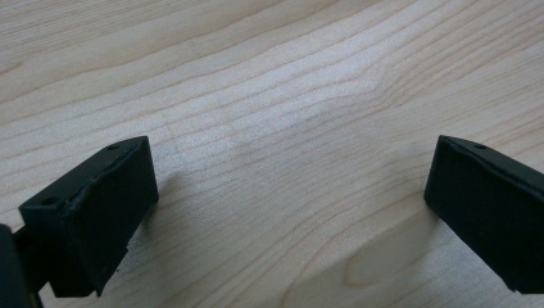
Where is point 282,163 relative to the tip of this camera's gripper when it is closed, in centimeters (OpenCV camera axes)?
(-0.6, 0.2, -0.5)

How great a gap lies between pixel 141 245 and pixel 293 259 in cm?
5.2

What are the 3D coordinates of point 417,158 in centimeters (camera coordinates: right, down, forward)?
(5.7, 0.2, 10.8)

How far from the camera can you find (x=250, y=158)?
10.7 centimetres

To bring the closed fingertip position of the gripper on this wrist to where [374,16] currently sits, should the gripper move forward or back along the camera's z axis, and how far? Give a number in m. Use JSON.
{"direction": "forward", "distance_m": 0.024}

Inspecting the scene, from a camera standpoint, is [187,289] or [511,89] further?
[511,89]

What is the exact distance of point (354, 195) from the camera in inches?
4.03

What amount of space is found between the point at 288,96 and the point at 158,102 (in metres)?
0.054

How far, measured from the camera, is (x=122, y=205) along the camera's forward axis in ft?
0.228

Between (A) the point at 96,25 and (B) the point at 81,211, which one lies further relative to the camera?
(A) the point at 96,25

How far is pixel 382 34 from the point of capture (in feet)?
0.429

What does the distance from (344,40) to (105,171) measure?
112mm

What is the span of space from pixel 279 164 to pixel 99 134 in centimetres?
7.2

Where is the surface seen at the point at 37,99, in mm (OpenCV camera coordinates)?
(-97, -23, 114)

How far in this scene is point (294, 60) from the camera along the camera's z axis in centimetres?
12.4

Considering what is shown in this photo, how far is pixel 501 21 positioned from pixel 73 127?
19.9 cm

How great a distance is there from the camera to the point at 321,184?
104 millimetres

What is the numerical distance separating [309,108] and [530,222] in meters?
0.076

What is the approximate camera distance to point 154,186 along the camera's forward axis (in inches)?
3.62

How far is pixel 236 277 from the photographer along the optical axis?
0.091 meters

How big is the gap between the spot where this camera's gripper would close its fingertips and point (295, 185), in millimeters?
13

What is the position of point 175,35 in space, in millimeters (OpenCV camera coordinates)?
(-45, -55, 128)

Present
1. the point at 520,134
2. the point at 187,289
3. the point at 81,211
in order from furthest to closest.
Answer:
the point at 520,134, the point at 187,289, the point at 81,211

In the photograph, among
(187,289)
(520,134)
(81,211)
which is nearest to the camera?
(81,211)

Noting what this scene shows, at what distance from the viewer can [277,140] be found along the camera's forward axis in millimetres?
110

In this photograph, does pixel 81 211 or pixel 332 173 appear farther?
pixel 332 173

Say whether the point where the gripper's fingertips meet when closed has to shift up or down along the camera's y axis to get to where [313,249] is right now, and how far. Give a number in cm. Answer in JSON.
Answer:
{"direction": "down", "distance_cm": 3.1}
